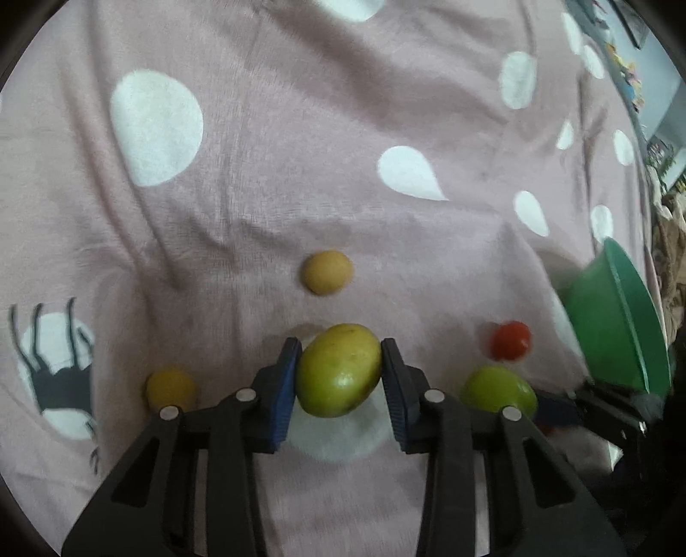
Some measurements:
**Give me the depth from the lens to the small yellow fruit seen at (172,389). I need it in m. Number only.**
0.093

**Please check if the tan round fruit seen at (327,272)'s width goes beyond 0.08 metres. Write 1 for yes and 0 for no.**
0

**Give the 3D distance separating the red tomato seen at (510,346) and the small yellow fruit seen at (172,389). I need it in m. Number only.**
0.193

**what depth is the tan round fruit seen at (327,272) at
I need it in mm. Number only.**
142

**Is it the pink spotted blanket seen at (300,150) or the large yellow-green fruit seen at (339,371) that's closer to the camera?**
large yellow-green fruit

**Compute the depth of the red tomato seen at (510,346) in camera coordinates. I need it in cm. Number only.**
14.3

